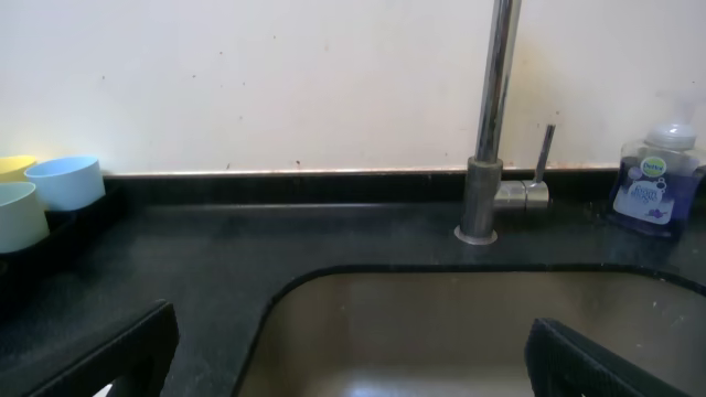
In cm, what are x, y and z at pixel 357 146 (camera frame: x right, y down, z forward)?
(0.9, -7.5, 48.6)

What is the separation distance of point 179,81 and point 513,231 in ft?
1.506

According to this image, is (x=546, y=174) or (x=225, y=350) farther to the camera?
(x=546, y=174)

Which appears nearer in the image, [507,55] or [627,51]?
[507,55]

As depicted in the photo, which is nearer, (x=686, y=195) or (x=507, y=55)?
(x=507, y=55)

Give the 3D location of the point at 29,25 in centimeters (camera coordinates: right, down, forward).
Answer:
(-39.3, -21.5, 43.9)

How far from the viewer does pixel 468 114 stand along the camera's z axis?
463mm

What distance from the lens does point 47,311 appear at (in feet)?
1.128

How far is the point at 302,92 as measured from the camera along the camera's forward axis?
0.459m

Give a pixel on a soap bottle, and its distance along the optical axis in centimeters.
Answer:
[653,175], 40.4 centimeters

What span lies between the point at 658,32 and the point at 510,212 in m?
0.266

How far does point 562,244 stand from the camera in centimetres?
41.1

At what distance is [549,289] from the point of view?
0.382 meters

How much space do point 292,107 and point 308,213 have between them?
141 millimetres

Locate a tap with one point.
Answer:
[484,165]

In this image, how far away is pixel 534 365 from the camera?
94mm

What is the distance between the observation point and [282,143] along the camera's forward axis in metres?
0.489

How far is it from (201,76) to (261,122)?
9.3 centimetres

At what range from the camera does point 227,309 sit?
336 mm
